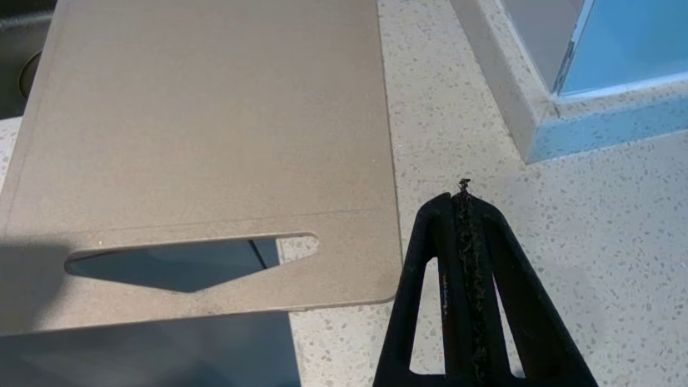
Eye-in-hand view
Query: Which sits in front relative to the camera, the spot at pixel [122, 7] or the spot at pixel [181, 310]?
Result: The spot at pixel [181, 310].
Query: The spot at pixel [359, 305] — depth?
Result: 31.6 cm.
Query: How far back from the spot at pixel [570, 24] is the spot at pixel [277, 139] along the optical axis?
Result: 9.4 cm.
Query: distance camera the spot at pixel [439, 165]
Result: 36.2 cm.
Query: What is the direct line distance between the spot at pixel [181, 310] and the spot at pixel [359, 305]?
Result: 10.3 cm.
